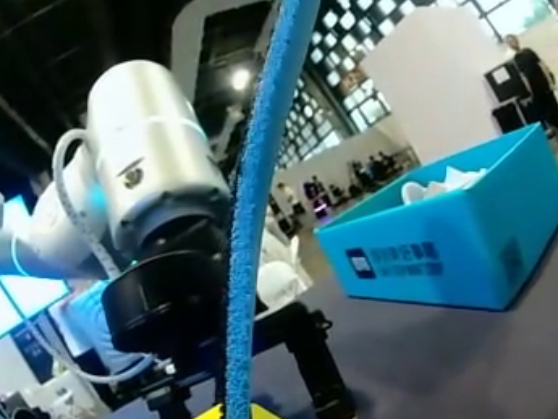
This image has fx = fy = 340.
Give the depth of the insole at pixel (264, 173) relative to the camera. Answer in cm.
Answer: That's 7.4 centimetres.
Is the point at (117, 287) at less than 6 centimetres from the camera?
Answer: no
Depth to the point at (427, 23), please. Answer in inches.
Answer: 184.5 inches or so.
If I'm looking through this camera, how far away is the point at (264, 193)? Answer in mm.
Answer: About 75 millimetres.
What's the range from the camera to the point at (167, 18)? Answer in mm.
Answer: Close to 4926 millimetres.
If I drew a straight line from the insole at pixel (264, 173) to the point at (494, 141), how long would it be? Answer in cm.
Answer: About 59.6 centimetres.
